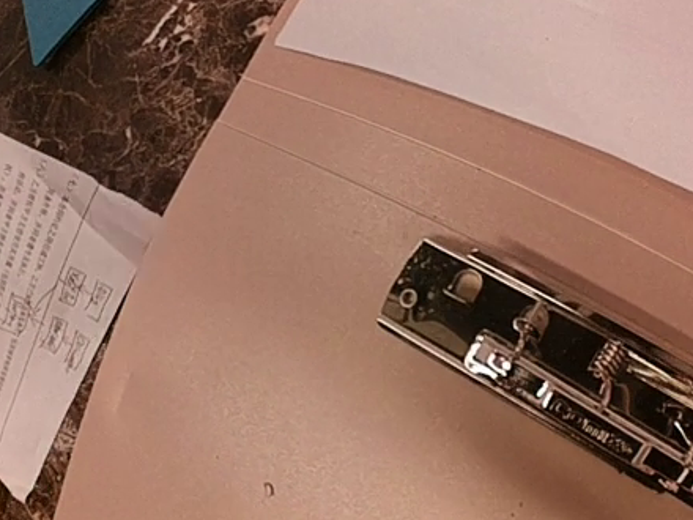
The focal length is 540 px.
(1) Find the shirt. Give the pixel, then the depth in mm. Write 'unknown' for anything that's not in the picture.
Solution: unknown
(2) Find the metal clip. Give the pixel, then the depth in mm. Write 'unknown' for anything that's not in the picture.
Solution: (567, 371), 130 mm
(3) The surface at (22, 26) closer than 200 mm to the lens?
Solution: no
